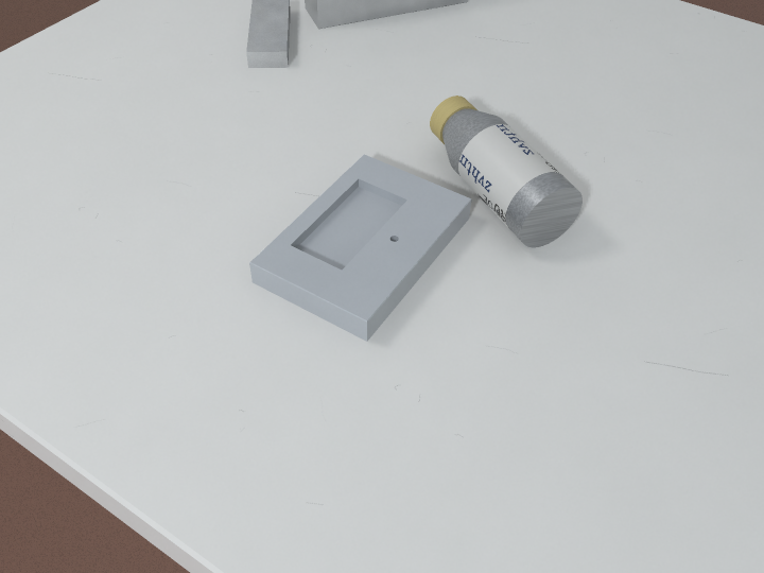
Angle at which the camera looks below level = 48°
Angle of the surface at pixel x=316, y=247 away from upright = 90°
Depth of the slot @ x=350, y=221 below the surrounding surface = 0.6 cm
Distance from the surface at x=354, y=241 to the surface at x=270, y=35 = 22.6 cm
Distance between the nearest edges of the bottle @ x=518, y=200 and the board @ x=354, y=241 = 0.7 cm
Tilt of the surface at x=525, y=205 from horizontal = 53°
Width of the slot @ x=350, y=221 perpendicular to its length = 3.4 cm
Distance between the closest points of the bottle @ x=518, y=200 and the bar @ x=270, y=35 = 13.8 cm
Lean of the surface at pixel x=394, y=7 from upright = 0°
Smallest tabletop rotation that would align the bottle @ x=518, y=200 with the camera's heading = 30°
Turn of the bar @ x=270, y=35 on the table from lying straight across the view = 87°
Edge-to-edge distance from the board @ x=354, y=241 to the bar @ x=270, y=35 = 13.5 cm
